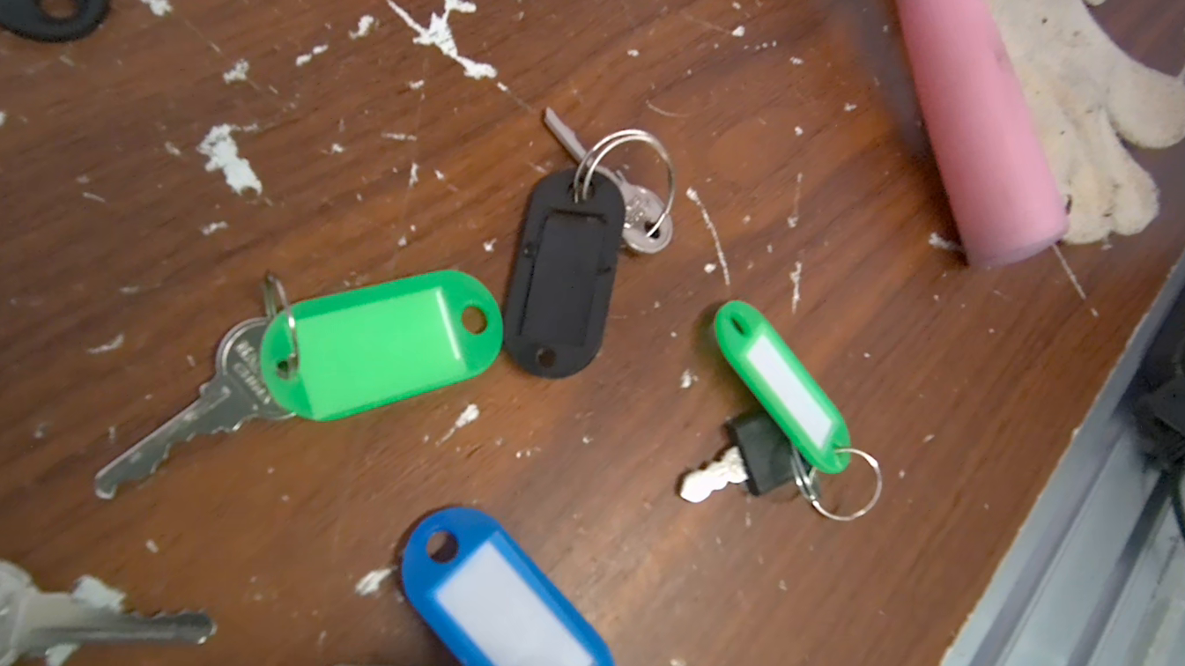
- Compute the real length of the green-tagged key at 378,344.
a. 49 millimetres b. 13 millimetres c. 26 millimetres
- a
